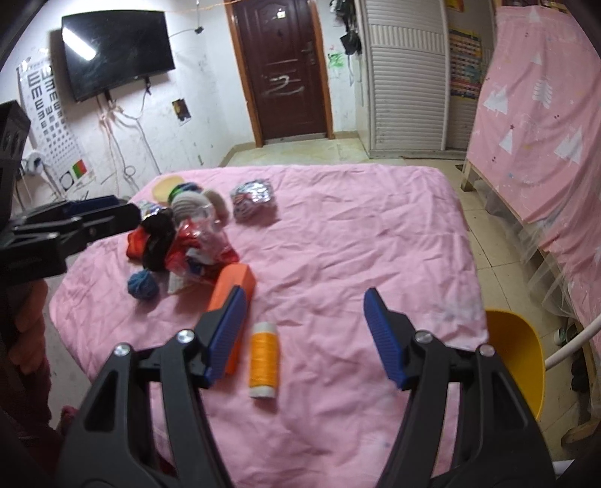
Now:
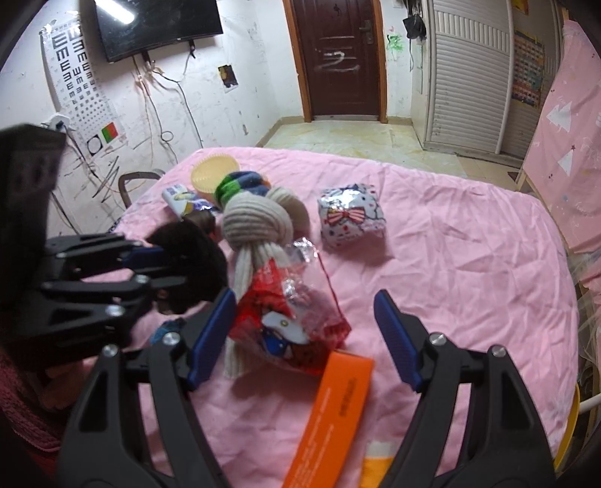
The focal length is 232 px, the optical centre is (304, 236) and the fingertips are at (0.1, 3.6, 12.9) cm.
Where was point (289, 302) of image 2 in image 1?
[199, 240]
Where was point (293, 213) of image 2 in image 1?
[214, 202]
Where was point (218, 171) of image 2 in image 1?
[170, 186]
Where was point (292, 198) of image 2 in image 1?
[212, 192]
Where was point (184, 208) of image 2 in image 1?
[145, 213]
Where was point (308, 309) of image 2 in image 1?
[211, 244]
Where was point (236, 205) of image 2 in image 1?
[176, 198]
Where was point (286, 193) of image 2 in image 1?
[209, 190]
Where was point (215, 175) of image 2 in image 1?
[167, 190]
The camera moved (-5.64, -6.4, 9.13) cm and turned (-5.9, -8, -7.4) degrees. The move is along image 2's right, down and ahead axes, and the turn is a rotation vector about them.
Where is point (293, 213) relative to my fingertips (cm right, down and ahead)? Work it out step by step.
In image 1: (214, 202)
Lens distortion: too large to triangulate
Depth ≈ 18.5 cm
Right of the camera = (x - centre x) * depth / focal length = (293 - 304) * 18.5 / 232 = -0.9 cm
Down from the camera = (y - centre y) * depth / focal length = (213 - 236) * 18.5 / 232 = -1.8 cm
Offset = (right, down, depth) - fingertips = (-0.9, -1.8, 18.5) - (0.1, 3.6, 12.9) = (-1.0, -5.4, 5.6) cm
Between the fingers? no
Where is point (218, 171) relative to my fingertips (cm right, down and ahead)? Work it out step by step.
In image 1: (170, 186)
Lens distortion: too large to triangulate
Depth ≈ 26.1 cm
Right of the camera ≈ -10.5 cm
Down from the camera ≈ -8.0 cm
Offset = (right, down, depth) - fingertips = (-10.5, -8.0, 26.1) - (0.1, 3.6, 12.9) = (-10.6, -11.6, 13.2) cm
Between the fingers? no
